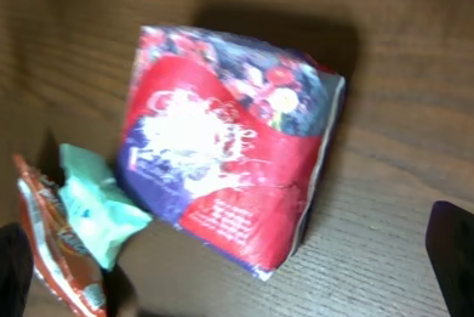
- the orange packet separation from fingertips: 28.3 cm
